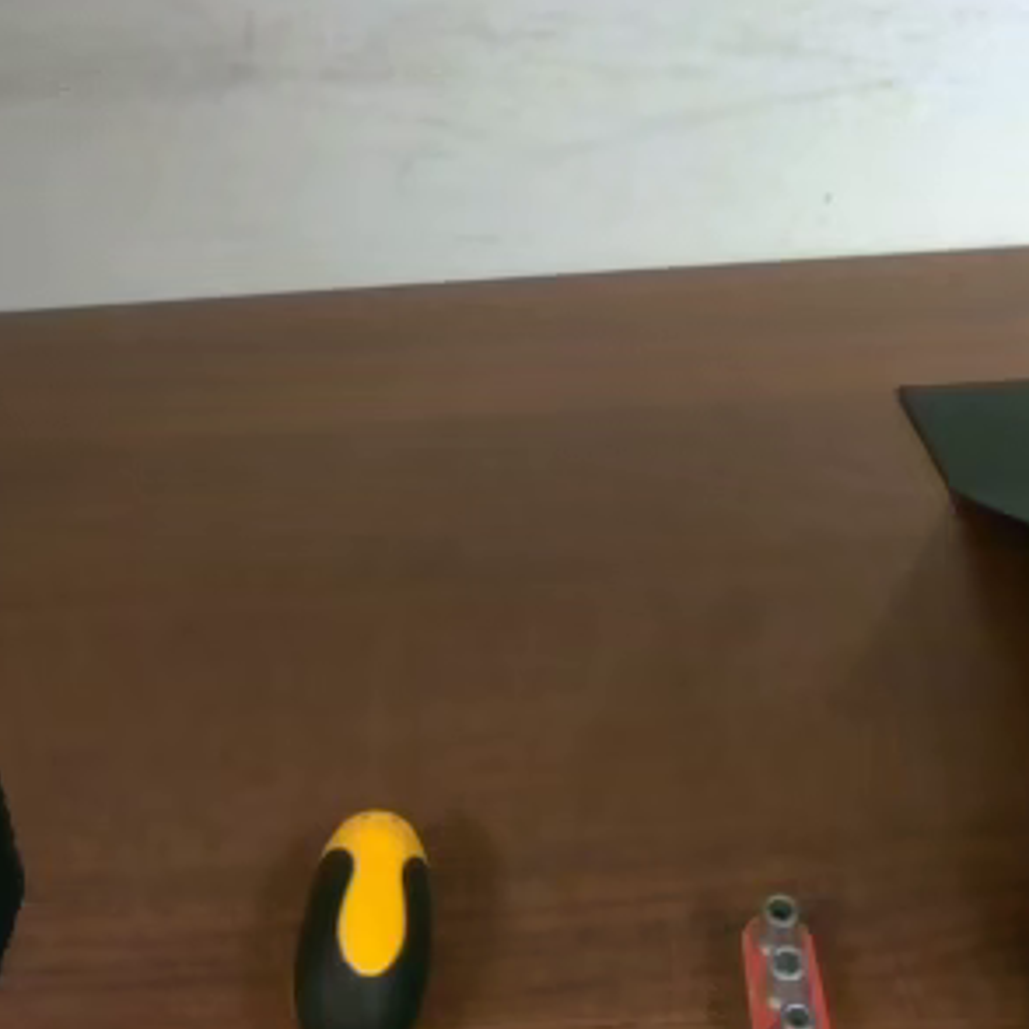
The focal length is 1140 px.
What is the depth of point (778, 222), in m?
0.613
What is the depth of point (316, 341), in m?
0.567
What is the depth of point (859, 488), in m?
0.434
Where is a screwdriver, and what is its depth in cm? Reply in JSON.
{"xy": [365, 929], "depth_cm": 24.6}
